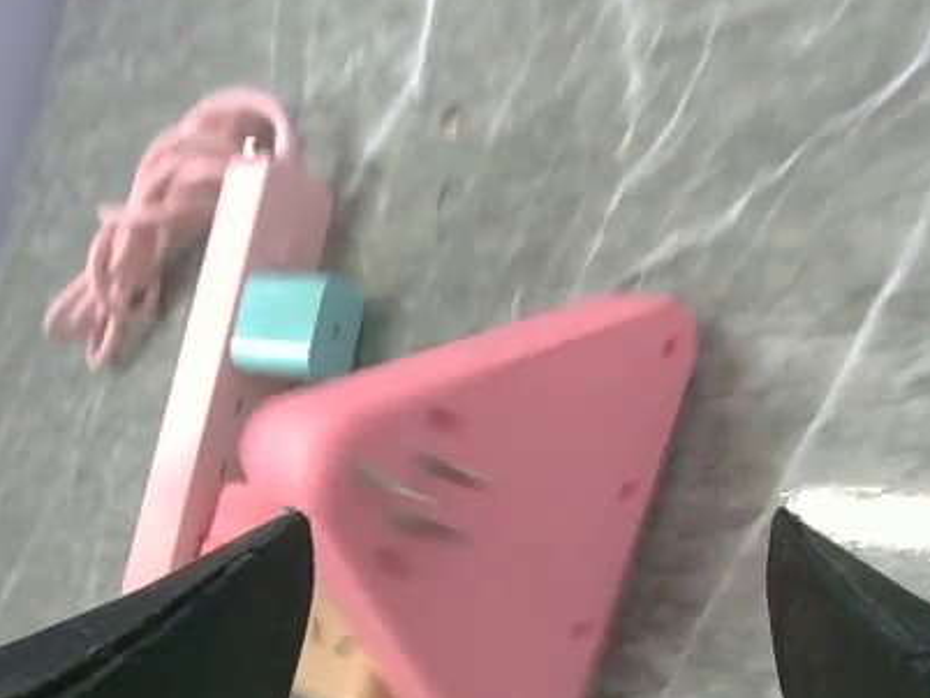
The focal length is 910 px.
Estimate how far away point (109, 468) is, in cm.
49.9
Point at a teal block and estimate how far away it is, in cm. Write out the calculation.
Location: (299, 322)
Edges: (237, 314), (358, 334)
Apparent span = sqrt((358 - 237)^2 + (334 - 314)^2) = 123 px
Physical span: about 4.9 cm
Distance = focal length * physical span / apparent span = 910 * 4.9 / 123 = 36.3 cm
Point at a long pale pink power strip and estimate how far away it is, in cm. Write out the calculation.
Location: (274, 213)
Edges: (177, 365), (273, 390)
Apparent span = sqrt((273 - 177)^2 + (390 - 365)^2) = 99 px
Physical span: about 4.0 cm
Distance = focal length * physical span / apparent span = 910 * 4.0 / 99 = 36.8 cm
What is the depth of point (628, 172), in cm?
31.6
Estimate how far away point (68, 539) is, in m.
0.510
